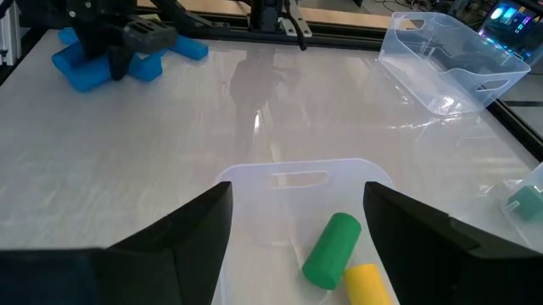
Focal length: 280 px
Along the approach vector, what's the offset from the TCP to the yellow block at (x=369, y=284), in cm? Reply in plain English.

Projected onto the approach axis, the distance from the fingertips to the yellow block at (x=369, y=284) comes to 6.6 cm.

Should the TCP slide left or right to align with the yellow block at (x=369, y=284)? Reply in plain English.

Horizontally, the yellow block at (x=369, y=284) is offset from the gripper to the right.

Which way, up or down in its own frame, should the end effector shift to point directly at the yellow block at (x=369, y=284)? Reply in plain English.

In the gripper's frame, pointing straight at the yellow block at (x=369, y=284) requires the gripper to move down.

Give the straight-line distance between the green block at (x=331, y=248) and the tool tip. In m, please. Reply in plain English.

Straight-line range from the fingertips to the green block at (x=331, y=248): 0.137 m.

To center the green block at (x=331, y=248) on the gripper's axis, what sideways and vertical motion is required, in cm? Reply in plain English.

The alignment correction needed for the green block at (x=331, y=248) in the gripper frame is 3.8 cm to the right and 9.8 cm down.

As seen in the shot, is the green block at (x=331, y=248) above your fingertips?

No.

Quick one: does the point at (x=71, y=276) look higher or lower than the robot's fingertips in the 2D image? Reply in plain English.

In the 2D image, the point at (x=71, y=276) appears lower than the robot's fingertips.

